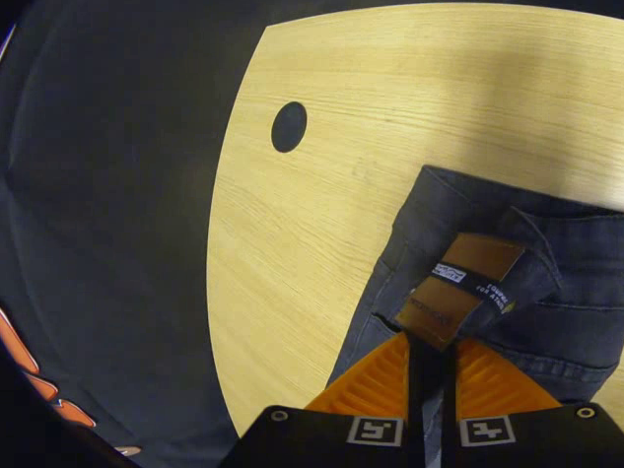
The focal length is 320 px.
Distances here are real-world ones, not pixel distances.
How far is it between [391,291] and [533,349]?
0.108 m

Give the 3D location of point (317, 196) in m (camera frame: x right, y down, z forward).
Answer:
(0.005, -0.037, 0.278)

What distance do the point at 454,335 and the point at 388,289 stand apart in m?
0.113

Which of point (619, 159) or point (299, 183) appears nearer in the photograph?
point (619, 159)

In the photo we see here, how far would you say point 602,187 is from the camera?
11.9 cm

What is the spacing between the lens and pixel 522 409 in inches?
2.52

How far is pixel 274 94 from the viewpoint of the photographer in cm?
32.3

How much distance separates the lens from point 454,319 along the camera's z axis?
0.109 metres

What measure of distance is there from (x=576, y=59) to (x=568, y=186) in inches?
3.92

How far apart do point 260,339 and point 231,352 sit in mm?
114

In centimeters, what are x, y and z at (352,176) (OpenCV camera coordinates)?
(3.2, -5.2, 24.9)

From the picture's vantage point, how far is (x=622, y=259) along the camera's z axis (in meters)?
0.107

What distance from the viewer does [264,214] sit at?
33.8 cm

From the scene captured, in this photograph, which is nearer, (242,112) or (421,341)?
(421,341)

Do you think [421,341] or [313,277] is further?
[313,277]

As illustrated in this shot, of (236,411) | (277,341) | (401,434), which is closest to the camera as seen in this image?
(401,434)

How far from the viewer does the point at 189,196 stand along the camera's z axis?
0.373m

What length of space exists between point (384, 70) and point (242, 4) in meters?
0.213

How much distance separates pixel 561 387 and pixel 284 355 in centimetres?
28.6

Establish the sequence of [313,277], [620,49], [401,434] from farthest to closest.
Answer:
1. [313,277]
2. [620,49]
3. [401,434]

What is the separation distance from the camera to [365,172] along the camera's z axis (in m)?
0.239

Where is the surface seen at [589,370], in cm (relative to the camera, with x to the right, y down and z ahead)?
(14.8, 10.2, 11.6)

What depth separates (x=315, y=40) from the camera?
0.913ft
